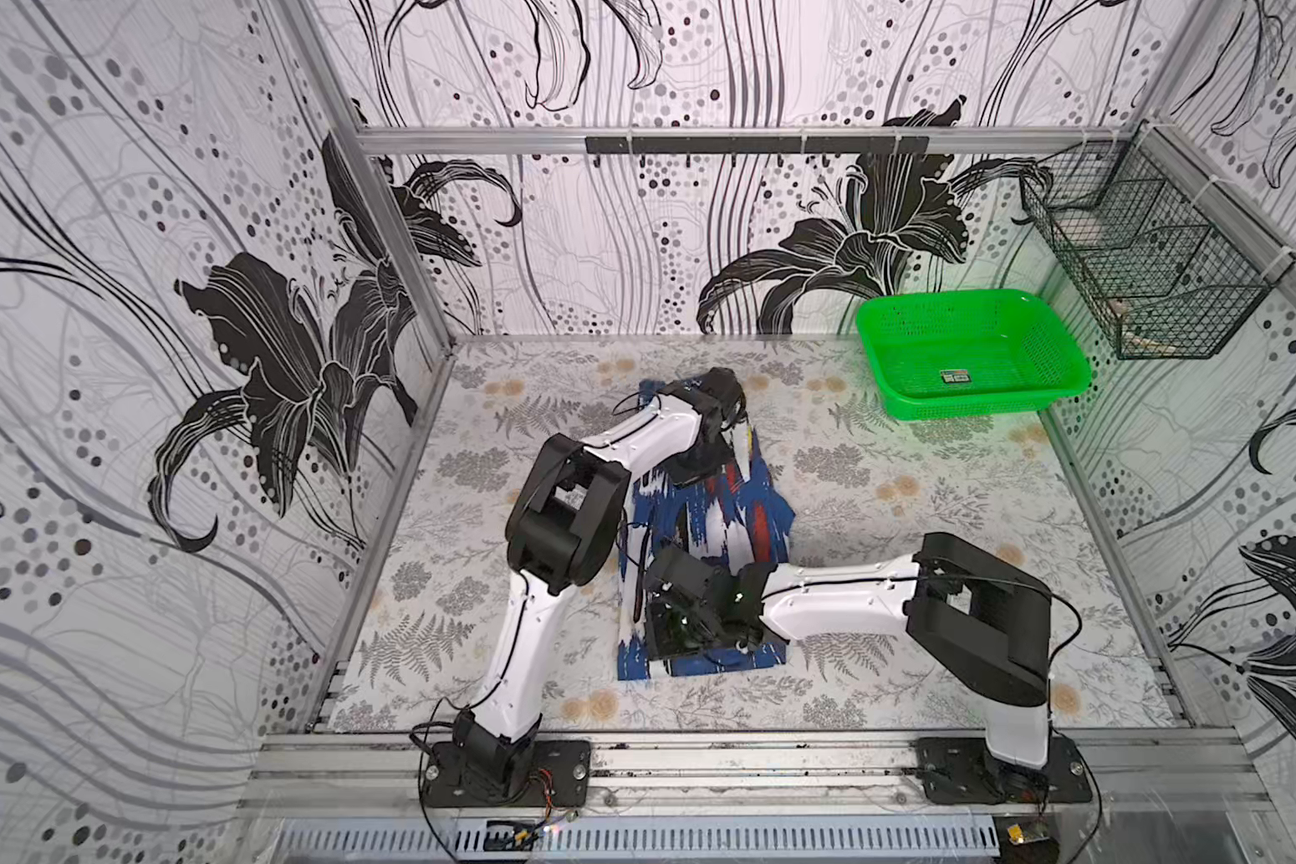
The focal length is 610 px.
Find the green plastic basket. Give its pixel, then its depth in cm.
(926, 360), 118.5 cm
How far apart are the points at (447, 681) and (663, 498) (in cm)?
39.2
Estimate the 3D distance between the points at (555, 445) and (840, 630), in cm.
32.5
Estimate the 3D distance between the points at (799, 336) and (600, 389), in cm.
42.9
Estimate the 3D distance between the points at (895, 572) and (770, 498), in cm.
45.3
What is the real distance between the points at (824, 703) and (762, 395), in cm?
53.3
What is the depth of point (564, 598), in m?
0.601
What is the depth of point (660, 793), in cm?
74.2
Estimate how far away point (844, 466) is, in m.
1.045
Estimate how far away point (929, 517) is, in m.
0.987
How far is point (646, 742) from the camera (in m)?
0.785
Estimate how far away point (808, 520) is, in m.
0.981
